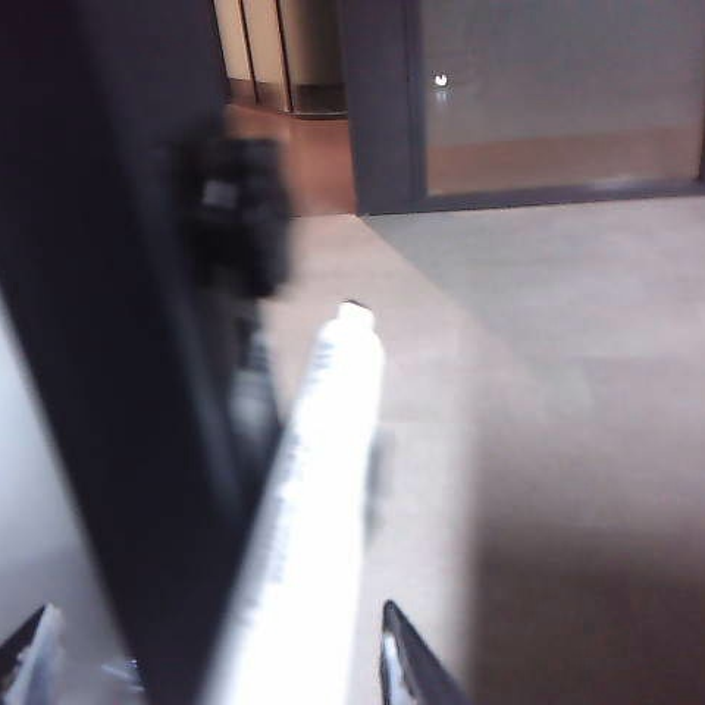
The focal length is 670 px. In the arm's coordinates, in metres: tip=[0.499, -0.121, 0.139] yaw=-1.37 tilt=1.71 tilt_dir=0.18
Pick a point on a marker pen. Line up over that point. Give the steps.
Marker pen: pixel (315, 456)
Where the gripper would land: (223, 612)
Error right in the image ≈ 0.015 m
Error up in the image ≈ 0.028 m
Image right, in the arm's axes = (cos(yaw), sin(yaw)) = (cos(-1.37), sin(-1.37)) = (0.199, -0.980)
Image up, in the arm's axes = (-sin(yaw), cos(yaw)) = (0.980, 0.199)
Move = error right · image right + error up · image up = 0.015 · (0.199, -0.980) + 0.028 · (0.980, 0.199) = (0.030, -0.009) m
Goal = tip + move = (0.499, -0.121) + (0.030, -0.009) = (0.529, -0.130) m
Distance to move = √(0.030² + (-0.009)²) = 0.031 m
Lined up to begin with (within 0.02 m)? 0.031 ≥ 0.02, so no
